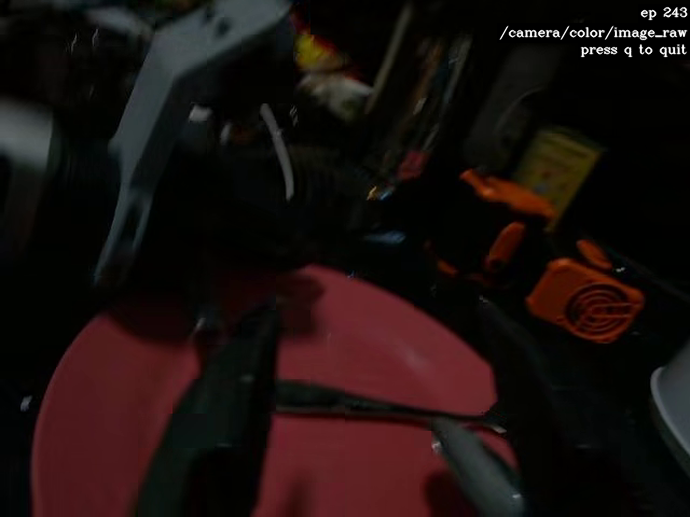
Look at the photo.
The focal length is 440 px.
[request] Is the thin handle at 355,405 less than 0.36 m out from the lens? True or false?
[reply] True.
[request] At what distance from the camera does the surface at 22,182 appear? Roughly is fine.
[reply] About 0.14 m from the camera.
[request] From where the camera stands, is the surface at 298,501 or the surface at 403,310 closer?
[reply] It's the surface at 298,501.
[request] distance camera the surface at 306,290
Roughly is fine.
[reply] It's 0.27 m away.
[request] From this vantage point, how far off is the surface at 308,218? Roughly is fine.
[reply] Maybe 0.37 m.
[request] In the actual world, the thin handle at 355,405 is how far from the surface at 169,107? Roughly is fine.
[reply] It's about 0.15 m.
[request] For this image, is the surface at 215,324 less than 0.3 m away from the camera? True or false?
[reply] True.
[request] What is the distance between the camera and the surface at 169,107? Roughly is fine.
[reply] It's roughly 0.14 m from the lens.
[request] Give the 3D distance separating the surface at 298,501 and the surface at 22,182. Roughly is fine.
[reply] approx 0.15 m
